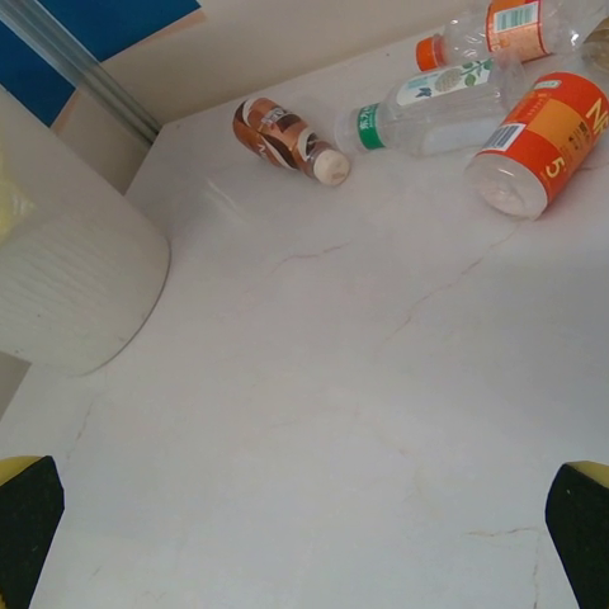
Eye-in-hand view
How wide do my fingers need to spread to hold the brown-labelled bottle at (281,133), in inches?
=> I'd estimate 2.1 inches.
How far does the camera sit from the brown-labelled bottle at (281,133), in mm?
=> I'd say 509 millimetres.
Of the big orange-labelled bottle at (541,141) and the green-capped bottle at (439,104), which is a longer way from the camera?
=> The green-capped bottle is deeper.
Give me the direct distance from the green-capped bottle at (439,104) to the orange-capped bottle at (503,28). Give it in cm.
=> Around 8.4 centimetres.
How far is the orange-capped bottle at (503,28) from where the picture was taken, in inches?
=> Estimated at 15.6 inches.
